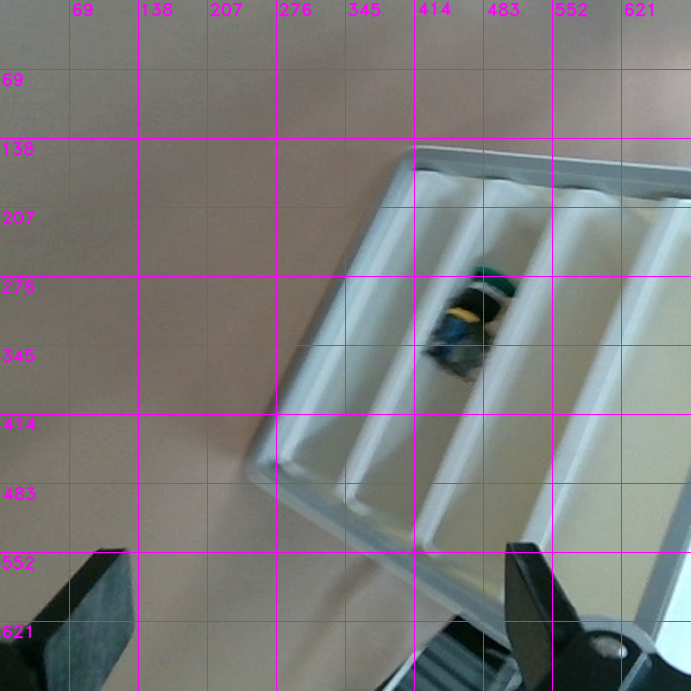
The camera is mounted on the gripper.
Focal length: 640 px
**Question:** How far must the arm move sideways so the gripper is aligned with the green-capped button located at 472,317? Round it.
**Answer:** 0.09 m to the right

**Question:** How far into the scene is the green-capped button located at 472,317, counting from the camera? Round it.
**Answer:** 0.44 m

